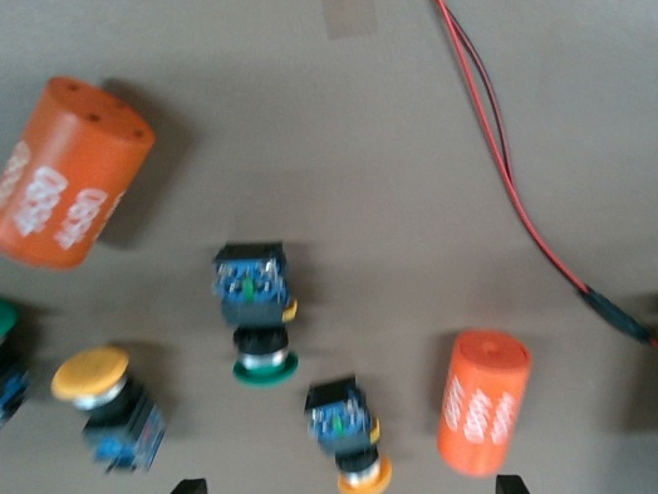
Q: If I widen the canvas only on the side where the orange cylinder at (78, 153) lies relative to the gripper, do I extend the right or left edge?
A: left
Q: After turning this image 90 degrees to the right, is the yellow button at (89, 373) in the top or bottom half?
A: top
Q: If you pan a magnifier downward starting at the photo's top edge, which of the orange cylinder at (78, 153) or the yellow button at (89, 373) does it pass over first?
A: the orange cylinder
